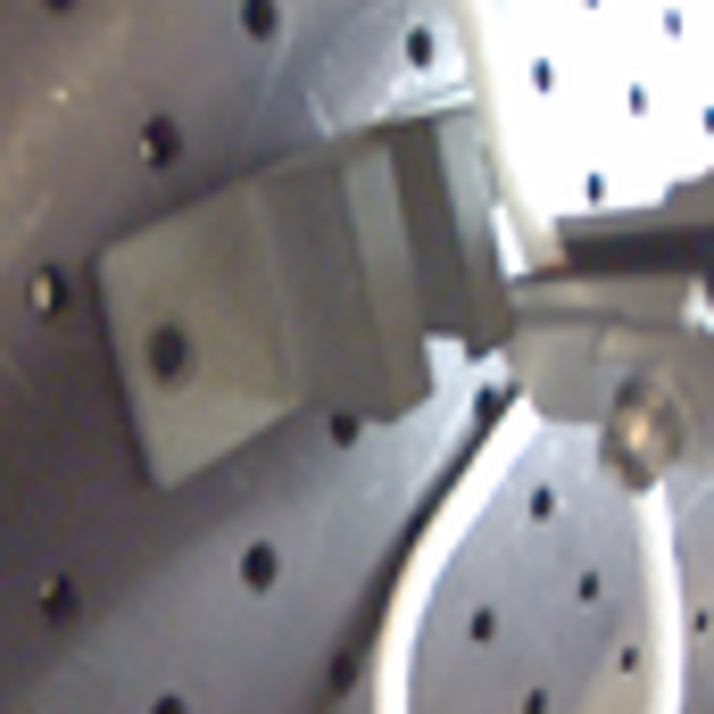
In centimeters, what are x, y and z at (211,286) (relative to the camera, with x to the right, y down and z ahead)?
(-2.2, -0.8, 13.1)

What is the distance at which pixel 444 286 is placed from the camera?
0.135 metres

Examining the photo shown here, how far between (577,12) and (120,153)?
0.355 ft

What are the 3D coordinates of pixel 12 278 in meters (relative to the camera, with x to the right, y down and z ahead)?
(-0.048, -0.008, 0.116)

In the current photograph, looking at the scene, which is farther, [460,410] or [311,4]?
[460,410]

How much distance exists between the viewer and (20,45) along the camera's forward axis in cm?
11.5

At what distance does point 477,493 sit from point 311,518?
3.4 cm

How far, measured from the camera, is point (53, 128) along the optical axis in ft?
0.389

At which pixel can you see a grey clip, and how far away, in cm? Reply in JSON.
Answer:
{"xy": [286, 294], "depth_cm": 13.5}

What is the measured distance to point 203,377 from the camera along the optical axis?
13.1cm

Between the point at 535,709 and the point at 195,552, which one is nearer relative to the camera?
the point at 195,552

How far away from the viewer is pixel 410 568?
158 mm

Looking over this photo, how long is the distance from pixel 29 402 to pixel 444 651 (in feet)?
0.295

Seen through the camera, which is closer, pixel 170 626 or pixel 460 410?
pixel 170 626

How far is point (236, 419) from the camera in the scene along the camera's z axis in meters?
0.135

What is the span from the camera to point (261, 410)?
0.452ft

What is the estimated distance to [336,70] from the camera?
14.7 cm

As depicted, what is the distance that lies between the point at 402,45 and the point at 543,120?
39 mm
